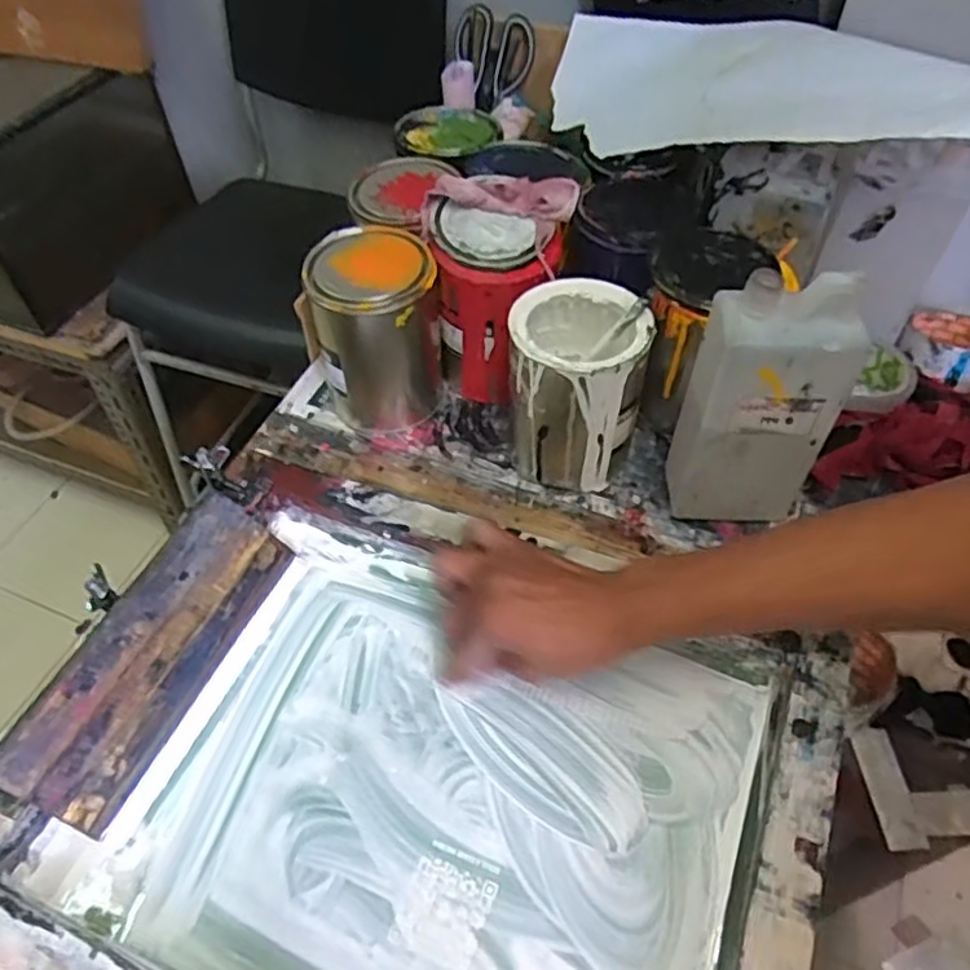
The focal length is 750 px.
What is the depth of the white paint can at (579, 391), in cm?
63.0
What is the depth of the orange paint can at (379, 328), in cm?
67.5
